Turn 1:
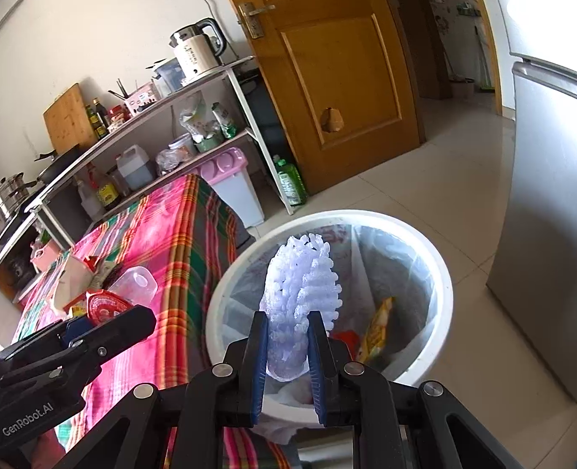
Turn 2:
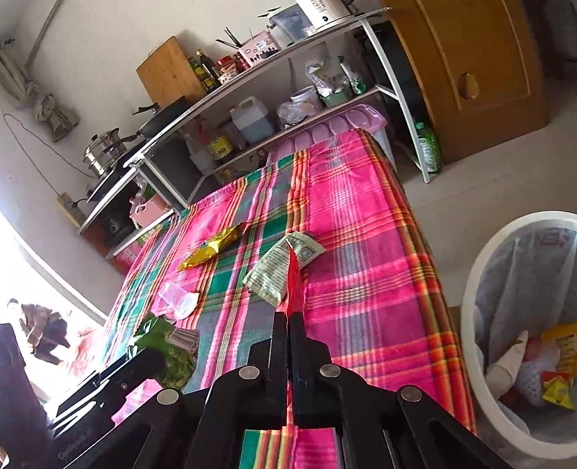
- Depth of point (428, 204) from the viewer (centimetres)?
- around 92.0 centimetres
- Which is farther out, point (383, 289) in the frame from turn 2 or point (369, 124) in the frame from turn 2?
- point (369, 124) in the frame from turn 2
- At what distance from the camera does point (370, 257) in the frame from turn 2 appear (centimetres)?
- around 22.5 centimetres
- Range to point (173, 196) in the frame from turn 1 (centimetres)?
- around 46.9 centimetres
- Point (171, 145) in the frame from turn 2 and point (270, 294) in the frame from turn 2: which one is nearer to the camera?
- point (270, 294) in the frame from turn 2
